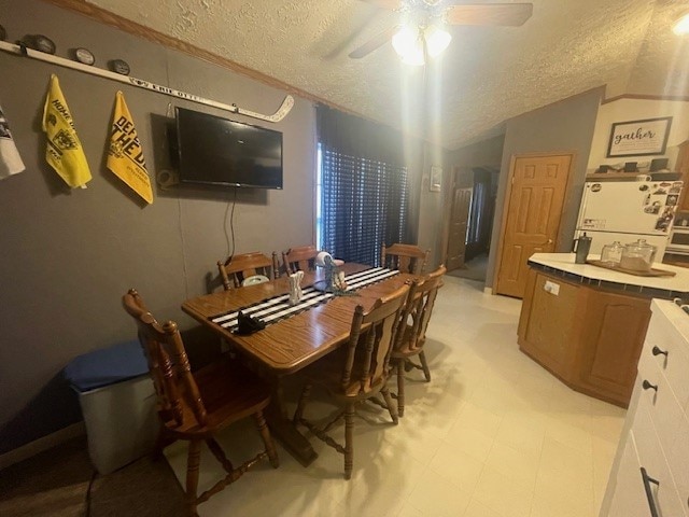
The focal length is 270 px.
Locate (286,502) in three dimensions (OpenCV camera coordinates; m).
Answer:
(-0.27, 1.14, 1.27)

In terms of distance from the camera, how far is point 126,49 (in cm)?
164

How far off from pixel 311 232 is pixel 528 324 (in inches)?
89.3

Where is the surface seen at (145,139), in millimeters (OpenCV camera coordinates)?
(-1288, -772, 1774)

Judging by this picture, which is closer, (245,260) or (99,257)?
(99,257)

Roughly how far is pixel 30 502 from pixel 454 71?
159 inches

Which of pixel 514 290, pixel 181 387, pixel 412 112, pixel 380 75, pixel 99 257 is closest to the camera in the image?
pixel 181 387

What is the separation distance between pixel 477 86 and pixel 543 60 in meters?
0.57

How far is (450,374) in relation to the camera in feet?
7.40

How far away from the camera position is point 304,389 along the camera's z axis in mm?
1616

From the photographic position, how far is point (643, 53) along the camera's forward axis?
2.69 metres

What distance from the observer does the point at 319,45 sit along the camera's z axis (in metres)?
2.05

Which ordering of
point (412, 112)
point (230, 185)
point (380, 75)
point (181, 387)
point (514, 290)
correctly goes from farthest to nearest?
1. point (514, 290)
2. point (412, 112)
3. point (380, 75)
4. point (230, 185)
5. point (181, 387)

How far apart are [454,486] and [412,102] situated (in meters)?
3.42

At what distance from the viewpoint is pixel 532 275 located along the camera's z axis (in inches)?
96.7

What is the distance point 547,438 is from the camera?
165cm

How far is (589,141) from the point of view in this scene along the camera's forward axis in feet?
11.1

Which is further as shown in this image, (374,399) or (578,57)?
(578,57)

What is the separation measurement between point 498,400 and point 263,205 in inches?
95.5

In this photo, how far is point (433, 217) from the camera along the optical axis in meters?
4.95

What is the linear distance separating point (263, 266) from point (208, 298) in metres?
0.60

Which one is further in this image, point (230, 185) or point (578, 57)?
point (578, 57)

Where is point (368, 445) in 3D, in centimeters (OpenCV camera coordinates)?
(14, 108, 158)
